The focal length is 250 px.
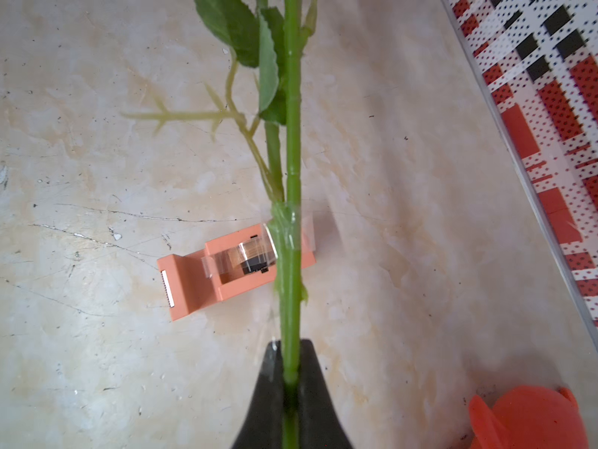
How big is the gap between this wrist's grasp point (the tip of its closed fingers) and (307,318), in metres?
0.160

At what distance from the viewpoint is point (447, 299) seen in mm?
283

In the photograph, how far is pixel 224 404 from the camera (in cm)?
22.3

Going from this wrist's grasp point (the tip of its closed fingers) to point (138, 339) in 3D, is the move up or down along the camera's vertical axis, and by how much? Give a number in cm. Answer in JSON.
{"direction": "down", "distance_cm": 4.7}

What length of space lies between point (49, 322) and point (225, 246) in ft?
0.572

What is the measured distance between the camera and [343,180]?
0.288 m

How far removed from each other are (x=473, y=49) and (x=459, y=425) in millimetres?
460

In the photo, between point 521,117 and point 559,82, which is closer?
point 559,82

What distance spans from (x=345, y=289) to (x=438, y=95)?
0.270m

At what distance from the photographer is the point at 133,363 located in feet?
0.709

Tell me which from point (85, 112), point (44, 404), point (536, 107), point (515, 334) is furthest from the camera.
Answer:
point (536, 107)

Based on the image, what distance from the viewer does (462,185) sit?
315 millimetres

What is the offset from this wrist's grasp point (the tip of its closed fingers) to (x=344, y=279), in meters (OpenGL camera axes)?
(0.051, -0.004, -0.170)

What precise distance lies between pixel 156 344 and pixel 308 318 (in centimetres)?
14.2

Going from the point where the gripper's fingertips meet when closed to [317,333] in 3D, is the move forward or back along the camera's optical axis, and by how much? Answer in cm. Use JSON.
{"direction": "forward", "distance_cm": 15.4}

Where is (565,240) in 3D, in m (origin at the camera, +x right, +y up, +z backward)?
(0.347, -0.020, -0.343)

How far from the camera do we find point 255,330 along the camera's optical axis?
24.0 centimetres

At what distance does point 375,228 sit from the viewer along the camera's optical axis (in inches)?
11.16

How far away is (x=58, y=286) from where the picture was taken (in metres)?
0.216

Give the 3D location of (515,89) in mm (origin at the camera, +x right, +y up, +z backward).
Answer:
(295, 172, -354)

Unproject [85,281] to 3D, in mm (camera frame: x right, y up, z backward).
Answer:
(-195, -49, -221)

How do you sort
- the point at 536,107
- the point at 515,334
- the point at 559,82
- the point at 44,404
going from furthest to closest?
the point at 536,107, the point at 559,82, the point at 515,334, the point at 44,404

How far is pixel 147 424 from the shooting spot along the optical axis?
0.210m

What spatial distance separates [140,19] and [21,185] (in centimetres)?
21.2

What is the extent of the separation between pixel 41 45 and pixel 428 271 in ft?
1.570

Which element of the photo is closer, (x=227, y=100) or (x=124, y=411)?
(x=124, y=411)

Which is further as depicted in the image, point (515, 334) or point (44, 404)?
point (515, 334)
